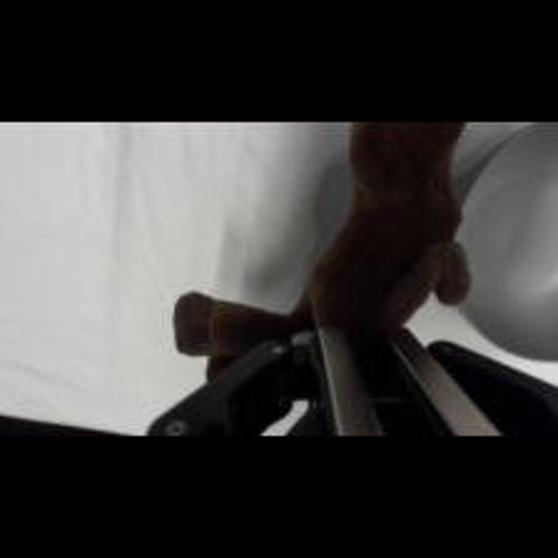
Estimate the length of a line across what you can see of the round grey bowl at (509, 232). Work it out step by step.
Actual size ≈ 16.9 cm
Edges: (508, 143), (508, 352)
Apparent size = 352 − 143 = 209 px
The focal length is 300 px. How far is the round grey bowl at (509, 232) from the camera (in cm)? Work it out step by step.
Distance from the camera = focal length × actual size / apparent size = 300 × 16.9 / 209 = 24.3 cm
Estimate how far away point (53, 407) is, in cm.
31.8
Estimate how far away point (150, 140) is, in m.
0.25
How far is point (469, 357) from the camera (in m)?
0.10
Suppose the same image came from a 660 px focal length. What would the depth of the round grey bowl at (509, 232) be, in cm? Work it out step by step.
Distance from the camera = focal length × actual size / apparent size = 660 × 16.9 / 209 = 53.4 cm
